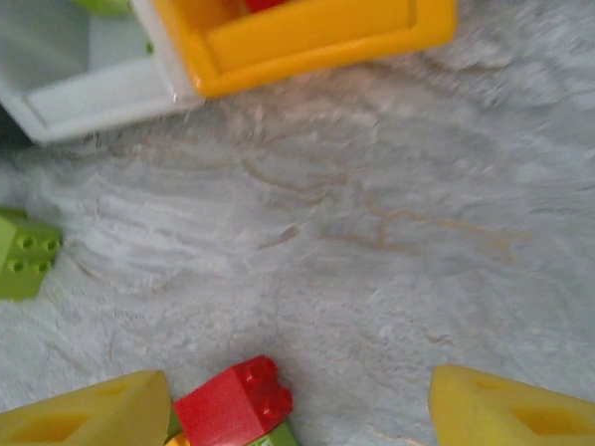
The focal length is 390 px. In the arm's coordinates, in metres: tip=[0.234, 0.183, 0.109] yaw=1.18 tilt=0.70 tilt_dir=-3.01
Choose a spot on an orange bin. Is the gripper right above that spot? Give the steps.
Orange bin: pixel (235, 49)
Going straight down, the gripper lands at: (378, 343)
Offset right in the image ≈ -0.047 m
Offset up in the image ≈ 0.133 m
Image right, in the arm's axes = (cos(yaw), sin(yaw)) = (cos(1.18), sin(1.18)) = (0.381, 0.925)
Image up, in the arm's axes = (-sin(yaw), cos(yaw)) = (-0.925, 0.381)
Move = offset right × image right + offset up × image up = -0.047 × (0.381, 0.925) + 0.133 × (-0.925, 0.381) = (-0.141, 0.007) m
Goal = tip + move = (0.234, 0.183) + (-0.141, 0.007) = (0.093, 0.190) m
Distance to move = √((-0.141)² + 0.007²) = 0.141 m
Lined up (within 0.02 m)? 0.141 ≥ 0.02, so no
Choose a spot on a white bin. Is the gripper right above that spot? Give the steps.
White bin: pixel (51, 94)
Going straight down, the gripper lands at: (378, 343)
Offset right in the image ≈ -0.162 m
Offset up in the image ≈ 0.136 m
Image right, in the arm's axes = (cos(yaw), sin(yaw)) = (cos(1.18), sin(1.18)) = (0.381, 0.925)
Image up, in the arm's axes = (-sin(yaw), cos(yaw)) = (-0.925, 0.381)
Move = offset right × image right + offset up × image up = -0.162 × (0.381, 0.925) + 0.136 × (-0.925, 0.381) = (-0.188, -0.098) m
Goal = tip + move = (0.234, 0.183) + (-0.188, -0.098) = (0.046, 0.085) m
Distance to move = √((-0.188)² + (-0.098)²) = 0.212 m
Lined up (within 0.02 m)? 0.212 ≥ 0.02, so no
